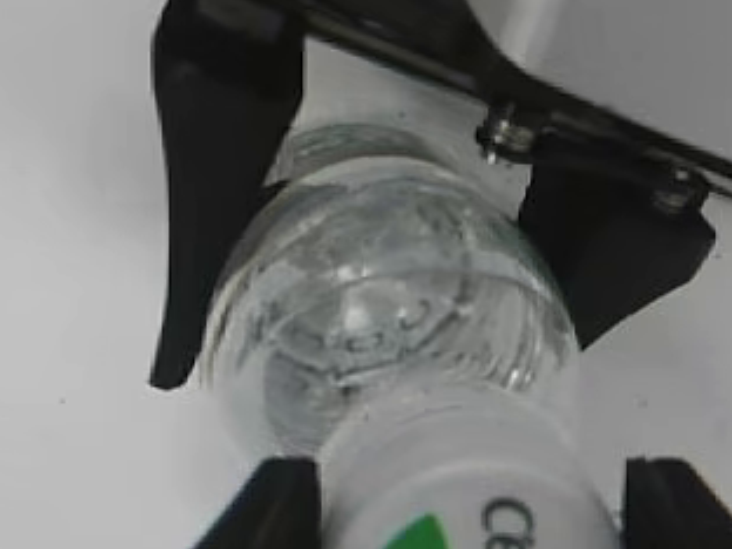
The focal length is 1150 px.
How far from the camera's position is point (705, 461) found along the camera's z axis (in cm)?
29.9

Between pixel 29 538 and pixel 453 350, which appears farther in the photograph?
pixel 29 538

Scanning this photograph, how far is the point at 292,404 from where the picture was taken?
0.17 metres

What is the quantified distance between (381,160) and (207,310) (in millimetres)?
40

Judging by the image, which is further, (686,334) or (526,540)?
(686,334)

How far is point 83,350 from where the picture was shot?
0.28 m

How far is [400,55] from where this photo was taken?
19.8cm

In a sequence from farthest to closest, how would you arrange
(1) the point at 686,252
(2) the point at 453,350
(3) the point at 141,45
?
(3) the point at 141,45 → (1) the point at 686,252 → (2) the point at 453,350

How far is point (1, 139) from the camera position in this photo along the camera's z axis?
0.27 meters

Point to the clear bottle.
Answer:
(388,308)

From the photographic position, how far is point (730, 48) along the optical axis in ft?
0.37

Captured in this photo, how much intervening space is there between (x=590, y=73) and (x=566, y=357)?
65mm

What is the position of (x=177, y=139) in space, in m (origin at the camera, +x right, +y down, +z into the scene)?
(-0.029, -0.021, 0.183)

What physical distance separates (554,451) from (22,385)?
0.643ft

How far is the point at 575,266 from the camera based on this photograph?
202mm

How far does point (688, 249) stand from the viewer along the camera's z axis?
7.85 inches

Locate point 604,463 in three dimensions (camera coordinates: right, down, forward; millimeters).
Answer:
(62, 50, 297)
